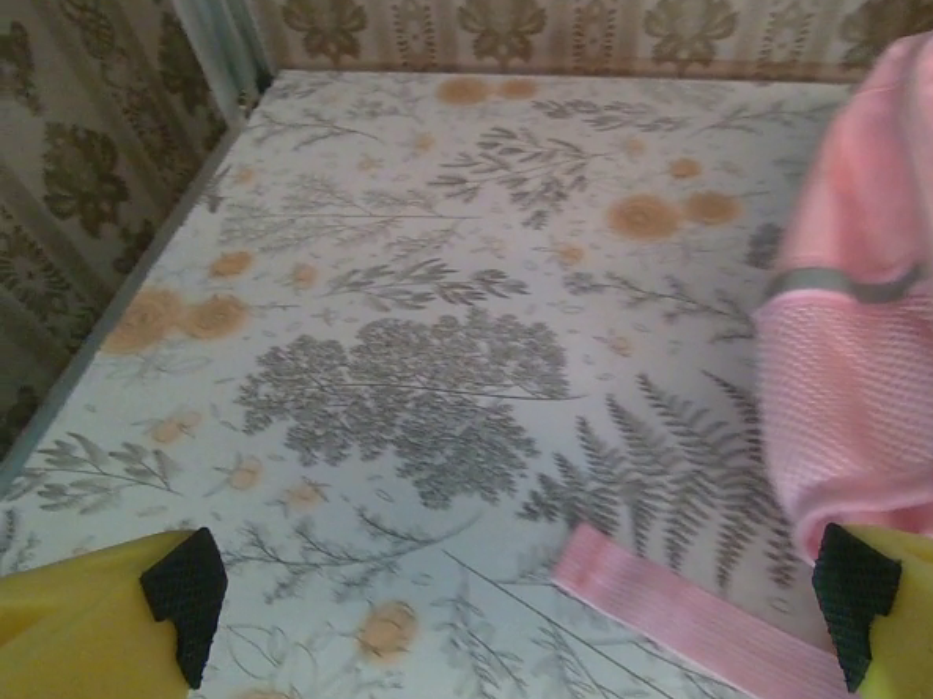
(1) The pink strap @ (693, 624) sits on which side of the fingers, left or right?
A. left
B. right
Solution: B.
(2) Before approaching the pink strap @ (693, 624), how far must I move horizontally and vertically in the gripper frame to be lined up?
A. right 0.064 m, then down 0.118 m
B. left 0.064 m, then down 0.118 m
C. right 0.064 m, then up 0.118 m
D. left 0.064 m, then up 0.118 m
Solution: A.
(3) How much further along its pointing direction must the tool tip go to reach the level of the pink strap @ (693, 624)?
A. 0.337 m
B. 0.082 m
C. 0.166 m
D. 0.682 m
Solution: B.
